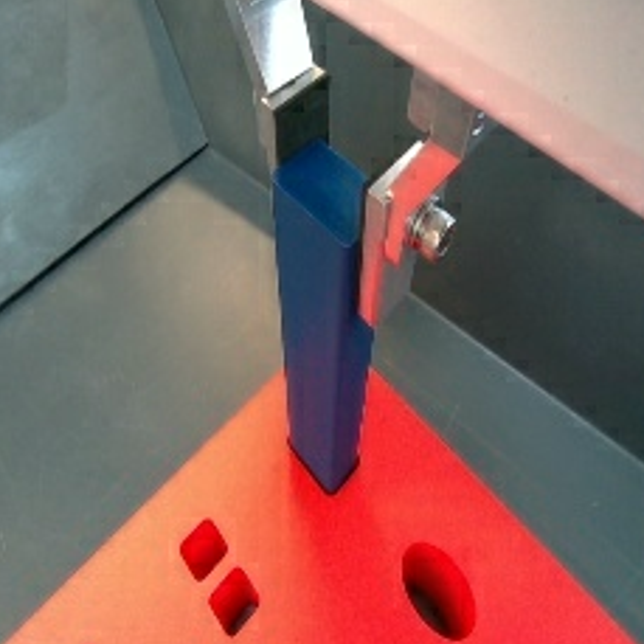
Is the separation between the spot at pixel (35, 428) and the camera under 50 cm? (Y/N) Y.
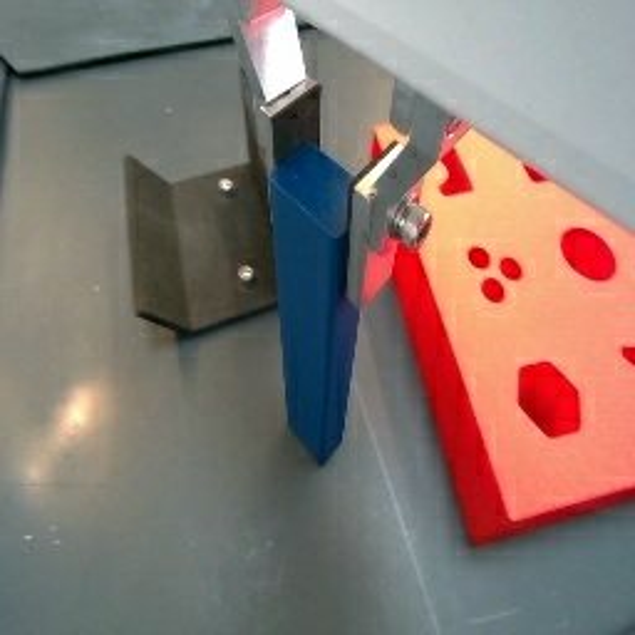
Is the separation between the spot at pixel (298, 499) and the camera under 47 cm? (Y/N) Y.
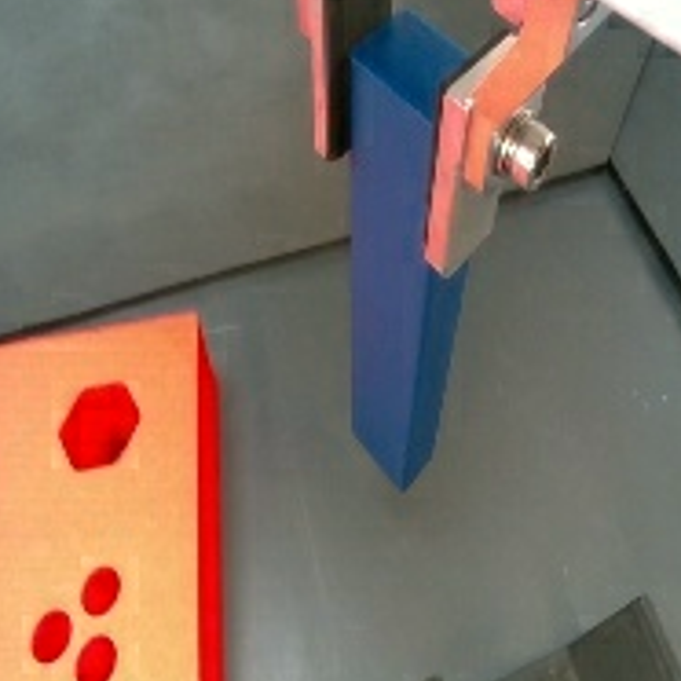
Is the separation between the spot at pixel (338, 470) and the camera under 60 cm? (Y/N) Y.
